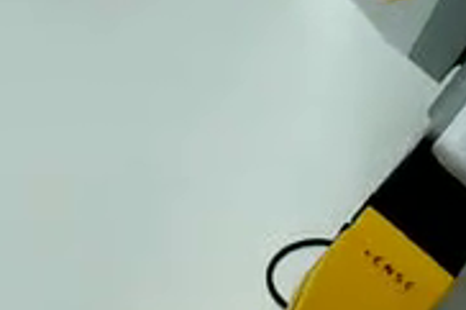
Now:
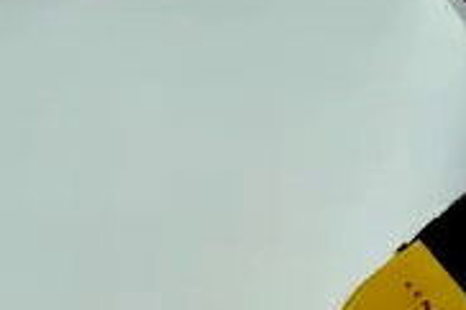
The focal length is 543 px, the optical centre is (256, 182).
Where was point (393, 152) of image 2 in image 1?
[189, 137]
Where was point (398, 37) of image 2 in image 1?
[222, 28]
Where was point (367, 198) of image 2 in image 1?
[156, 181]
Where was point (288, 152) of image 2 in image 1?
[93, 144]
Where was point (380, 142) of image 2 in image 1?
[179, 129]
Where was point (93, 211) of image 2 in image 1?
out of view
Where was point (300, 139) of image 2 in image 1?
[106, 132]
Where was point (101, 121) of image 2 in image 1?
out of view
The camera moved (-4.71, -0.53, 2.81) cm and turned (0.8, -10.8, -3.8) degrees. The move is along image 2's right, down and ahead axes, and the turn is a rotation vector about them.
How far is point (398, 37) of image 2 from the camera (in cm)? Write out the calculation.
Same point in image 1: (222, 28)
Lens distortion: too large to triangulate
Estimated depth ≈ 39.3 cm
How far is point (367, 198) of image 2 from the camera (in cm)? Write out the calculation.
Same point in image 1: (156, 181)
Lens distortion: small
Corrected for the turn = (156, 181) rotated by (-0.8, 10.8, 3.8) degrees = (259, 185)
Disparity in x = 259 − 367 = -108 px
Pixels from centre = 259 − 256 = 3 px
Depth = (focal length × move right − pixels from centre × move ahead) / disparity = (543 × (-4.71) − 3 × 2.81) / (-108) = (-2557.53 − 8.43) / (-108) = -2565.96 / (-108) = 23.8 cm
